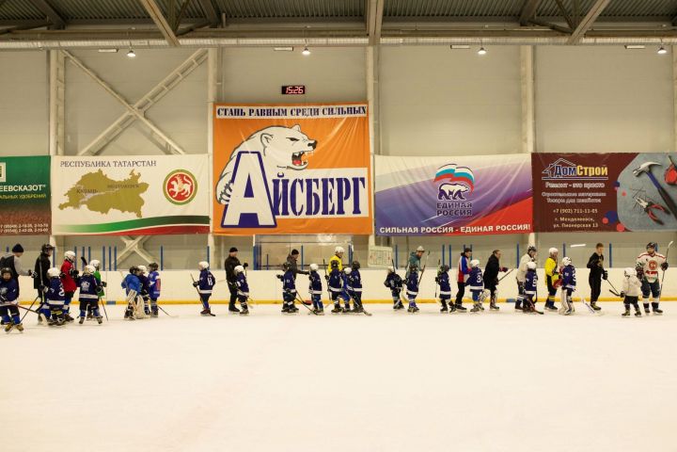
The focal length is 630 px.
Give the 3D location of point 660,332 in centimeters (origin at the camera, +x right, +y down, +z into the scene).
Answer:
(507, 168, 990)

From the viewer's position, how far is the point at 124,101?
21.9m

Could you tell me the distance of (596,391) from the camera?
215 inches

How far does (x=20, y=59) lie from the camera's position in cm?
2214

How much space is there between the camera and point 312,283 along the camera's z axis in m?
14.5

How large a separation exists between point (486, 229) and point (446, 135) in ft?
12.2

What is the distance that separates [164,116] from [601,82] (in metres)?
15.5

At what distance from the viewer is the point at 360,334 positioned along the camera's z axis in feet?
32.9

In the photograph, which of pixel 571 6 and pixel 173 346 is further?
pixel 571 6

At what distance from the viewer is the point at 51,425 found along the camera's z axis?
4449mm

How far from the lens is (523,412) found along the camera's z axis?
473 cm

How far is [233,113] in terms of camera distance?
21.4m

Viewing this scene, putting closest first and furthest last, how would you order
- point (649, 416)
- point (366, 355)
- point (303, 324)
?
point (649, 416)
point (366, 355)
point (303, 324)

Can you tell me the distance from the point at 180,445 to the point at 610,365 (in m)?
4.82

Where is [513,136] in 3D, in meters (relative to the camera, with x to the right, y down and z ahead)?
(6.18, -3.16, 22.14)

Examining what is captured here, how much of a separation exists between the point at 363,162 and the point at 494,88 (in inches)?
215

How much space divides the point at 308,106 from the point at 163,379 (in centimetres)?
1611

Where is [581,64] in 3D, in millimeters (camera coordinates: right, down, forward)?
(8578, -5691, 22188)

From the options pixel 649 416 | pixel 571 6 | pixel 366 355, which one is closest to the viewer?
pixel 649 416

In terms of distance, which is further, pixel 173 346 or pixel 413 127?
pixel 413 127

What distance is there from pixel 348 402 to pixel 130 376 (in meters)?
2.54

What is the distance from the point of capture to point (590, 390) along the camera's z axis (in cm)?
551

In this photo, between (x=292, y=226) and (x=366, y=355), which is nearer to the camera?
(x=366, y=355)
